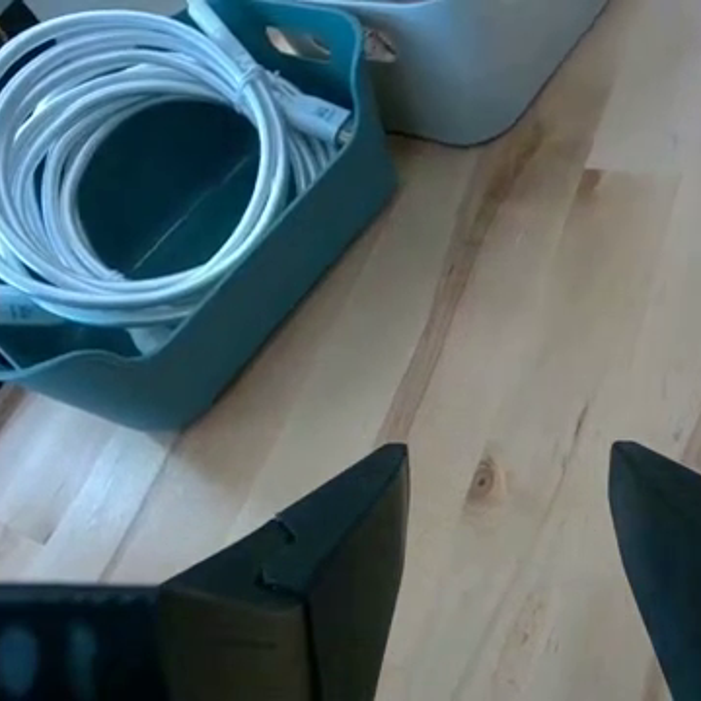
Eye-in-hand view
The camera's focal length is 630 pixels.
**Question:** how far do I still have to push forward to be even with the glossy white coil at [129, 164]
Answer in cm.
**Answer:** 24.0 centimeters

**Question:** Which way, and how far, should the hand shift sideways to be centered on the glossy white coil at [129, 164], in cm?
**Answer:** Left: 17.3 centimeters

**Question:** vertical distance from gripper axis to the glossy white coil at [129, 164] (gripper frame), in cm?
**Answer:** Up: 3.8 centimeters

